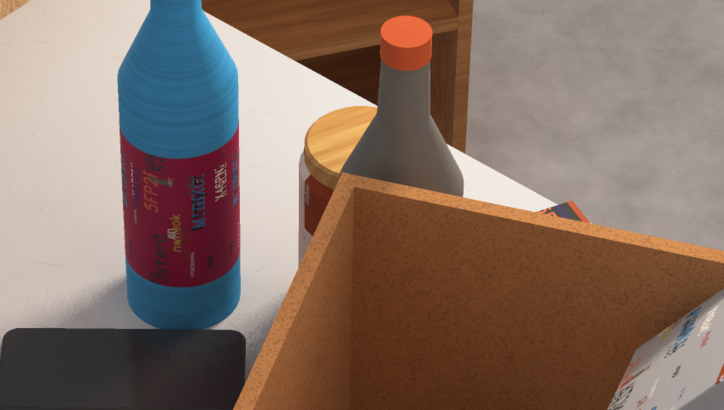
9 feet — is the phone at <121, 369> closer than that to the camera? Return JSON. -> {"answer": true}
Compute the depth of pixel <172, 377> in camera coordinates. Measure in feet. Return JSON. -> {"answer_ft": 6.4}
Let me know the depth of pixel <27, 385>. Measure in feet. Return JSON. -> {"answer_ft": 6.4}
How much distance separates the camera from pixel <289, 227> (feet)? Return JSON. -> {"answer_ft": 6.9}
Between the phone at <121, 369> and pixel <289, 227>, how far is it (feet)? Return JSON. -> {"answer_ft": 0.6}
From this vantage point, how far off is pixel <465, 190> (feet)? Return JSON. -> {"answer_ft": 7.0}
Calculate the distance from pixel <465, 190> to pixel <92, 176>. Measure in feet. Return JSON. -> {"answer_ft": 0.9}
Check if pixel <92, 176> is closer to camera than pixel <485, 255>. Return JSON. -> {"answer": false}
